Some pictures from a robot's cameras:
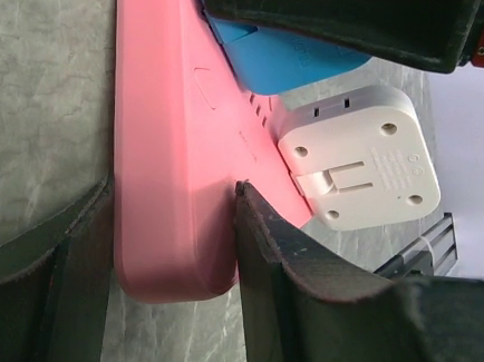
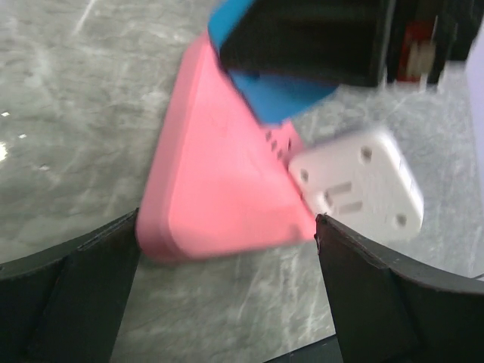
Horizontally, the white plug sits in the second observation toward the right.
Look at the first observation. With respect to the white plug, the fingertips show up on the left side of the frame.
